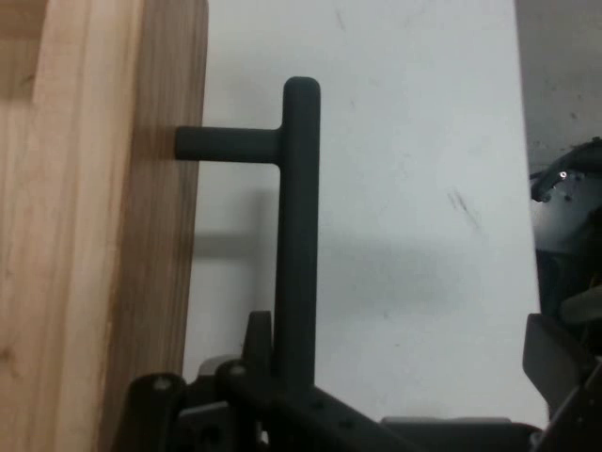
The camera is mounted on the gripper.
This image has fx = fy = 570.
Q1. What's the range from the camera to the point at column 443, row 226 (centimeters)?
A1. 28.7 cm, roughly.

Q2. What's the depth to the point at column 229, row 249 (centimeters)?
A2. 28.4 cm or so.

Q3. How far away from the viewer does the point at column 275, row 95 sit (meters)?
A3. The point at column 275, row 95 sits about 0.303 m away.

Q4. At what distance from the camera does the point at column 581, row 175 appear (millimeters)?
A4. Its depth is about 778 mm.

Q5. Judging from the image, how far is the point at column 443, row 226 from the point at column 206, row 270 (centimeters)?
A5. Estimated: 12.1 cm.

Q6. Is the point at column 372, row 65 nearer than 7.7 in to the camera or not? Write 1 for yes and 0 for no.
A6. 0

